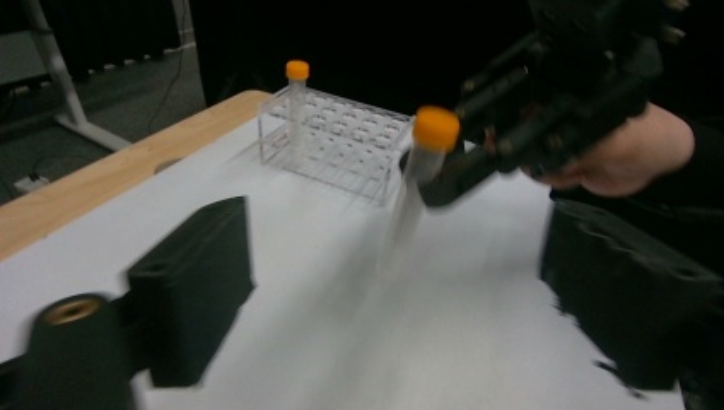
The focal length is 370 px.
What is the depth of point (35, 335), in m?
0.057
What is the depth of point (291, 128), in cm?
39.3
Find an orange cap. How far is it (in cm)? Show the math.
Position in the image: (436, 128)
Edge pixels: (416, 123), (457, 134)
Apparent span = √((457 − 416)² + (134 − 123)²) = 42 px
True span ≈ 2.0 cm
Depth = focal length × true span ÷ apparent span = 370 × 2.0 ÷ 42 = 17.6 cm
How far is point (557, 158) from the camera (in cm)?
18.2
